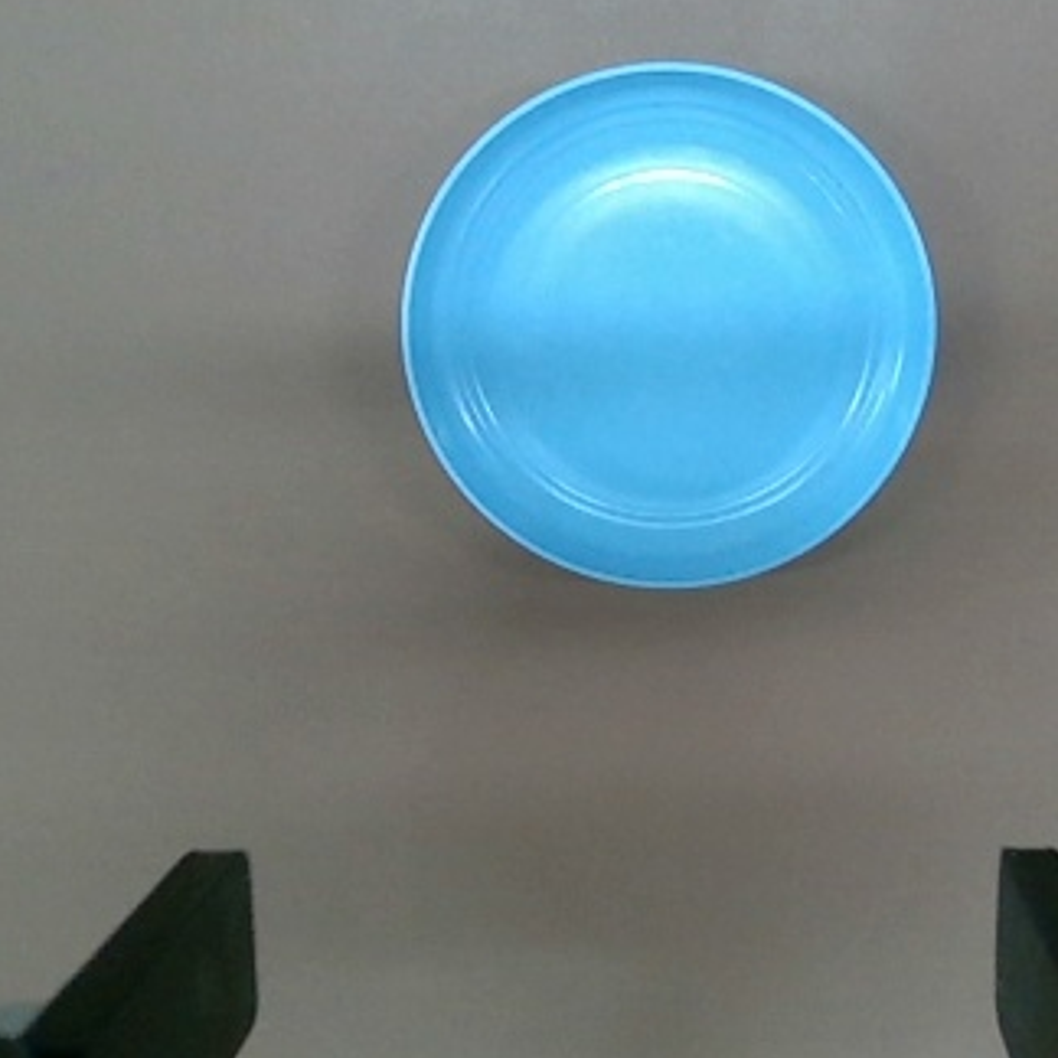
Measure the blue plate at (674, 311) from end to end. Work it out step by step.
Actual size ≈ 19.5 cm
Edges: (483, 512), (855, 140)
Size in pixels = √((855 - 483)² + (512 - 140)²) = 526 px
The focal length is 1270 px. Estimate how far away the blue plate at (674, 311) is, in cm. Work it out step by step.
Distance from the camera = focal length · actual size / size in pixels = 1270 · 19.5 / 526 = 47.1 cm
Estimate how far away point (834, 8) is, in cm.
46.6
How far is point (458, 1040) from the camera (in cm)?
55.4
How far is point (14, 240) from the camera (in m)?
0.47
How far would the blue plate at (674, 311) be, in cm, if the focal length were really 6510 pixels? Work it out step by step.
Distance from the camera = focal length · actual size / size in pixels = 6510 · 19.5 / 526 = 241.3 cm
